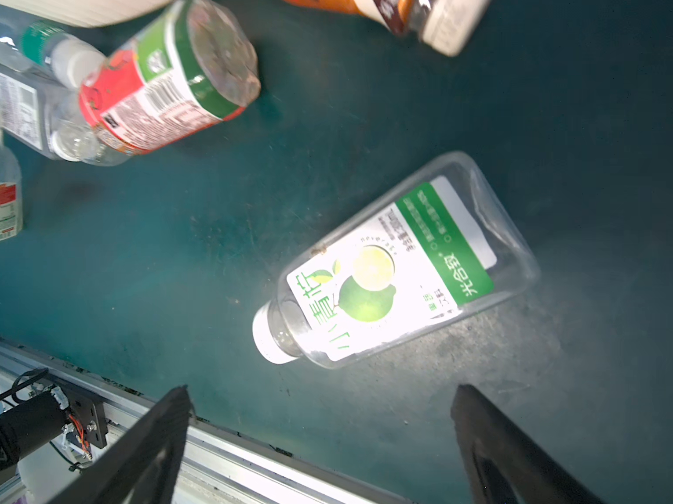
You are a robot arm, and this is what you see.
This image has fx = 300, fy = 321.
Next: the surface at (x=534, y=411) or the surface at (x=547, y=149), which is closer to the camera?
The surface at (x=547, y=149)
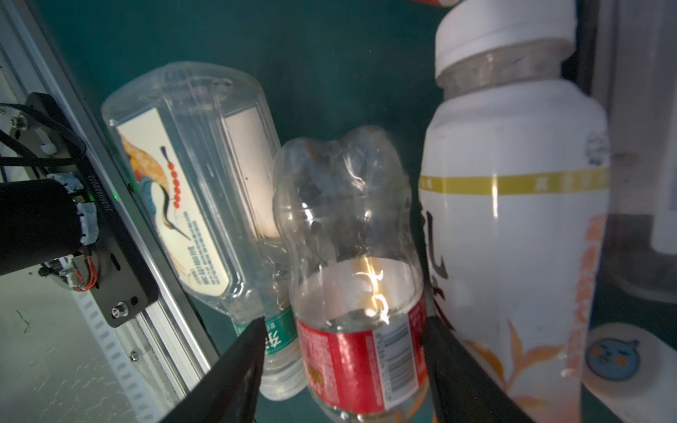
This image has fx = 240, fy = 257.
Next: the surface at (x=164, y=21) or the surface at (x=296, y=18), which is closer to the camera?
The surface at (x=296, y=18)
